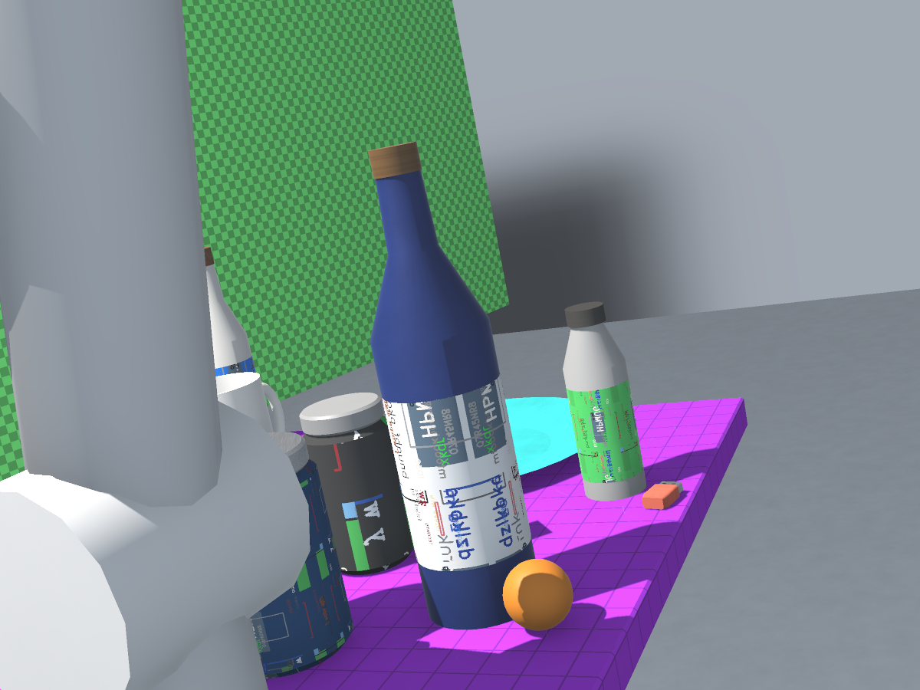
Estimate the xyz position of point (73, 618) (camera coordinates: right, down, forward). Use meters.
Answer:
(-0.156, 0.110, 0.456)

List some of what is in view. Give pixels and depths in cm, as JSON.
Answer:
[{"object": "bottle", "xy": [445, 411], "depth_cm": 67.8}, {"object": "jar", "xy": [359, 481], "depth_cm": 80.8}]

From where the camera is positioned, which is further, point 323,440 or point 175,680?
point 323,440

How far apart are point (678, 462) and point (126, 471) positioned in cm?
56.9

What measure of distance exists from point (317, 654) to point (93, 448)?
286 mm

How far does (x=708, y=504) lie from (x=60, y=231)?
0.607 metres

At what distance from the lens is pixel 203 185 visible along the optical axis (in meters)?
5.011

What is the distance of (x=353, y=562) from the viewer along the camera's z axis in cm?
82.2

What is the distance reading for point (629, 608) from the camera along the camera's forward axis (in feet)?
2.279

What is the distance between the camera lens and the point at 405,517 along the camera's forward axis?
0.836 m

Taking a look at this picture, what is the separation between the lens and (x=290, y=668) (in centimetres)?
68.9

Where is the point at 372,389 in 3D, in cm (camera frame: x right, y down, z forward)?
(-40.0, 20.3, 520.1)

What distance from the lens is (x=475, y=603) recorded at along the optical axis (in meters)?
0.703

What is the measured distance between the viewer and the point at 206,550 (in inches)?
18.99

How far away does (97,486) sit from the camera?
46.3 cm

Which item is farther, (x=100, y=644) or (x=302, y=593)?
(x=302, y=593)

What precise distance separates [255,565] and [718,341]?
4.466 metres

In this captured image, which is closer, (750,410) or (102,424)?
(102,424)
